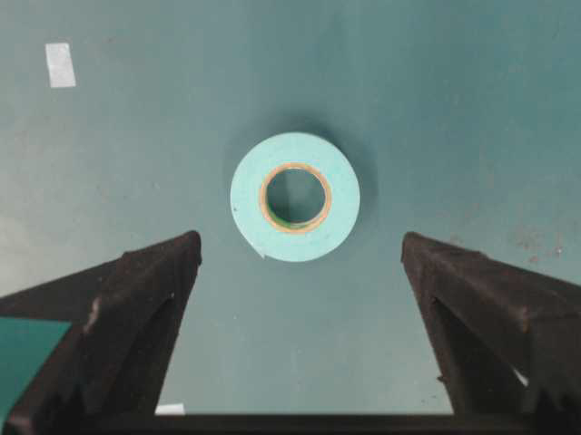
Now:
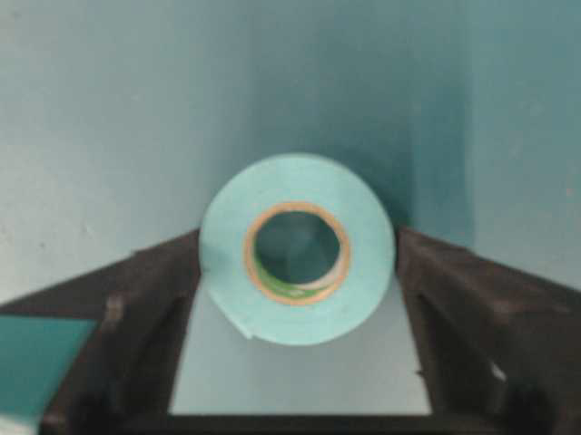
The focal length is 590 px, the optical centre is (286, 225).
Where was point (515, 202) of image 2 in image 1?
[440, 163]
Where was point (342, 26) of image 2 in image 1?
[326, 48]
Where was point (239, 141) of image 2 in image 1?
[258, 122]
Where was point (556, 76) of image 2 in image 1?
[465, 80]
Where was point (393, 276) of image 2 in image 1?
[360, 214]
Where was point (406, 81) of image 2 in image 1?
[367, 83]
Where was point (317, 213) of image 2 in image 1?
[308, 170]
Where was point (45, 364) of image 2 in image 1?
on the gripper
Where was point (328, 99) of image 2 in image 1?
[316, 95]
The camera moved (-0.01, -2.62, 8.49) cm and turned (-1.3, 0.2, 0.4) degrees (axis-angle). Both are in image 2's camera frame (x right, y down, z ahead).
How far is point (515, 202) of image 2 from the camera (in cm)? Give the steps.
Match in image 1: (440, 163)
Lens distortion: small
With the camera's turn undone = (440, 163) rotated by (1.3, -0.2, -0.4) degrees = (438, 148)
Parallax in x = 438 - 515 = -77 px
Pixels from centre = 438 - 286 = 152 px
Depth = (focal length · move right - pixels from centre · move ahead) / parallax = (590 · (-0.01) - 152 · 8.49) / (-77) = (-5.9 - 1290.48) / (-77) = -1296.38 / (-77) = 16.8 cm
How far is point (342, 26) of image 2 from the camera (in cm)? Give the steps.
Match in image 1: (326, 48)
Lens distortion: small
With the camera's turn undone = (326, 48) rotated by (1.3, -0.2, -0.4) degrees = (323, 33)
Parallax in x = 323 - 342 = -19 px
Pixels from centre = 323 - 286 = 37 px
Depth = (focal length · move right - pixels from centre · move ahead) / parallax = (590 · (-0.01) - 37 · 8.49) / (-19) = (-5.9 - 314.13) / (-19) = -320.03 / (-19) = 16.8 cm
